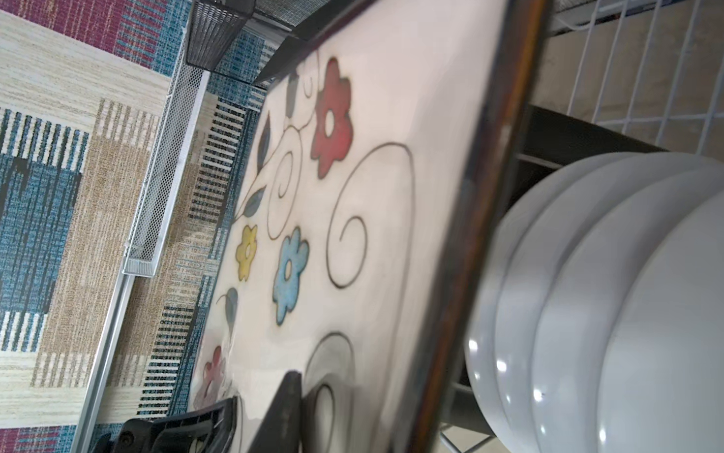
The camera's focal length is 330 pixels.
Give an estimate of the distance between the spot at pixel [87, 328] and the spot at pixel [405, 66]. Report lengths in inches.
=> 31.4
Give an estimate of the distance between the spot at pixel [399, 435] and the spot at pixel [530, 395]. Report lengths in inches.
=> 5.7
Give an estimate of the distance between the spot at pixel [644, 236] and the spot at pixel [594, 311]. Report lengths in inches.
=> 1.5
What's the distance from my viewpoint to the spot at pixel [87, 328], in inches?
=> 24.4
